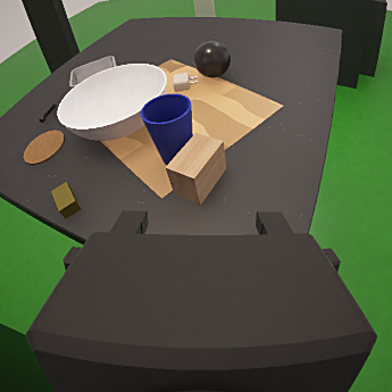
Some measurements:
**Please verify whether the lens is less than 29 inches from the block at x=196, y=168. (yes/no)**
yes

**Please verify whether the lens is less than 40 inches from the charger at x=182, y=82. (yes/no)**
yes

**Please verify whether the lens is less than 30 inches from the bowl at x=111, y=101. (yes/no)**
yes

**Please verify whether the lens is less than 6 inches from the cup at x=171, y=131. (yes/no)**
no

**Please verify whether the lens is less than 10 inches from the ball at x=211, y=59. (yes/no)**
no

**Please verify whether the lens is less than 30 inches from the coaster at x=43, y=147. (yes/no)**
yes

